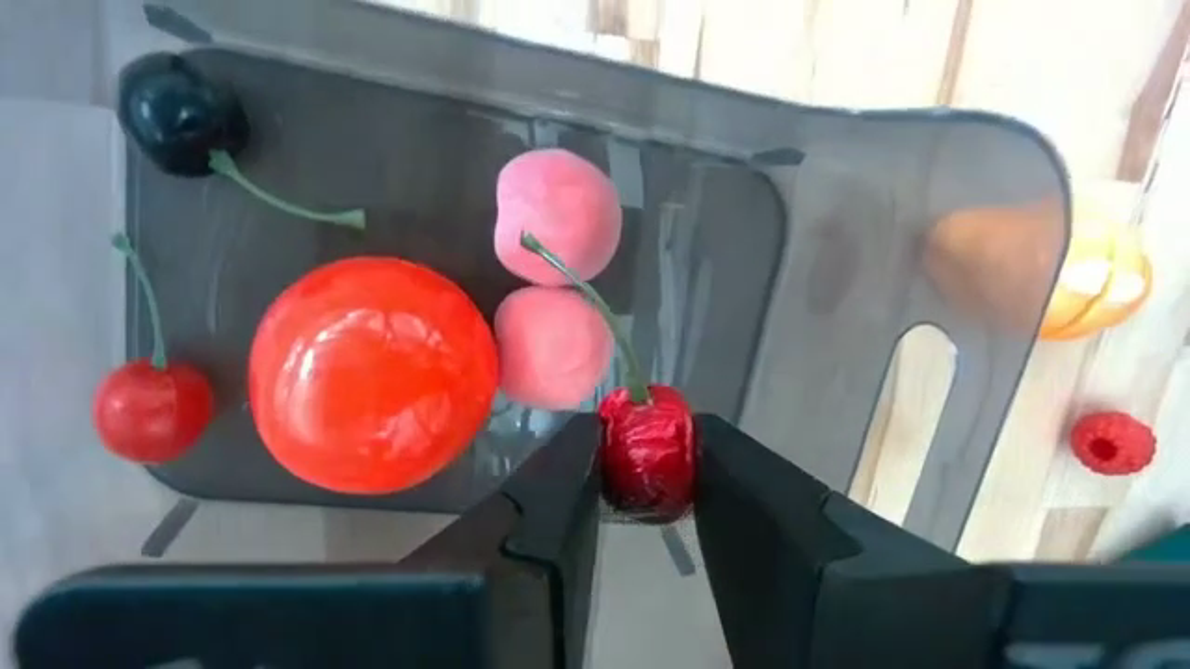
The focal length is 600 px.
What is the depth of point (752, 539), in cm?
7.5
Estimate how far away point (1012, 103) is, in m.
0.188
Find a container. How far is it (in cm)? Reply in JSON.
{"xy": [817, 242], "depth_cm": 18.7}
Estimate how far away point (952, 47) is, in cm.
17.9
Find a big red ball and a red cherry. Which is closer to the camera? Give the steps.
Big red ball: pixel (372, 374), depth: about 12.2 cm
Red cherry: pixel (647, 452), depth: about 9.4 cm
Compare the depths: 9.4 < 12.2
Closer: red cherry
